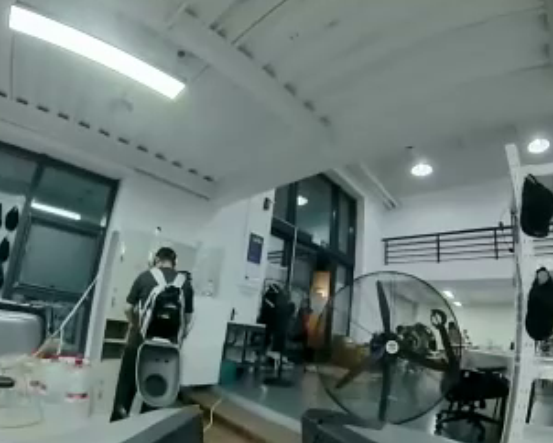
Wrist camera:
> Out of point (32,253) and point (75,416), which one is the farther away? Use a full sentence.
Of point (32,253) and point (75,416), the camera is farther from point (32,253).
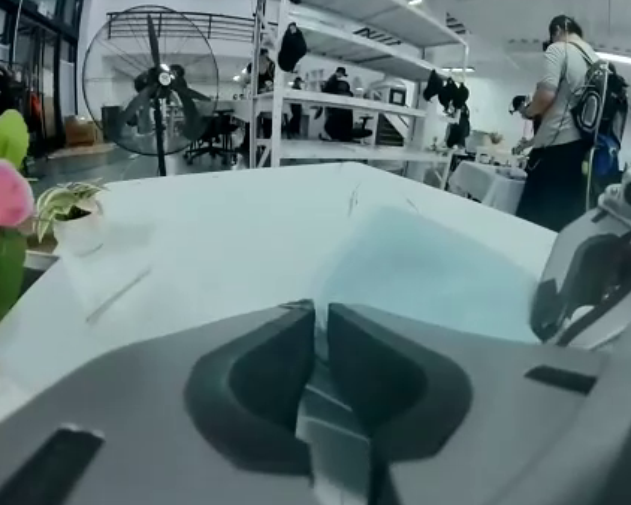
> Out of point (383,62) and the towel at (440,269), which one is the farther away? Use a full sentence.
Of point (383,62) and the towel at (440,269), the camera is farther from point (383,62).
